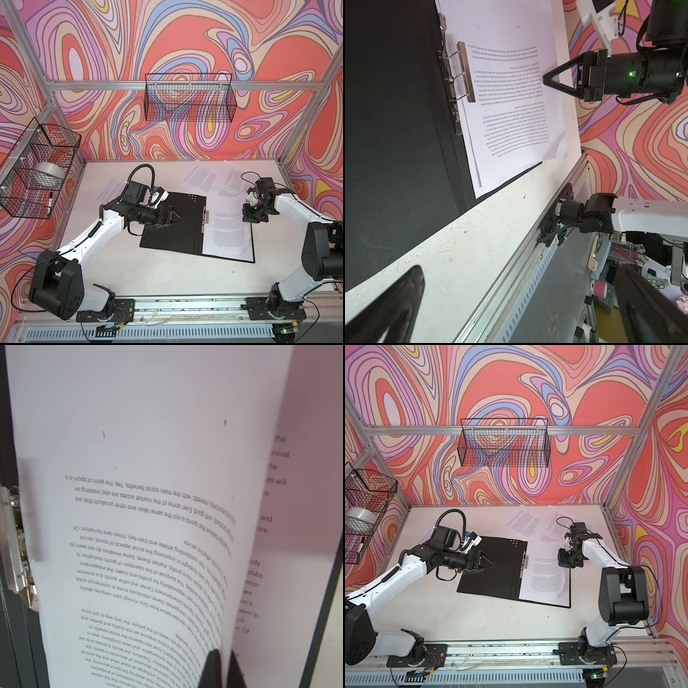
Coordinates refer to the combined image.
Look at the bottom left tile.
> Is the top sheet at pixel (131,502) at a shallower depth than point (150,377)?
no
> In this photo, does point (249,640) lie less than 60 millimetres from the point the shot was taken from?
no
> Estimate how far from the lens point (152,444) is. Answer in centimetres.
about 14.3 centimetres
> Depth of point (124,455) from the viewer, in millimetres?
about 153 millimetres
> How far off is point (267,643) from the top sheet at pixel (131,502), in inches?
about 4.8 inches
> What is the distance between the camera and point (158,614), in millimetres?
about 170 millimetres
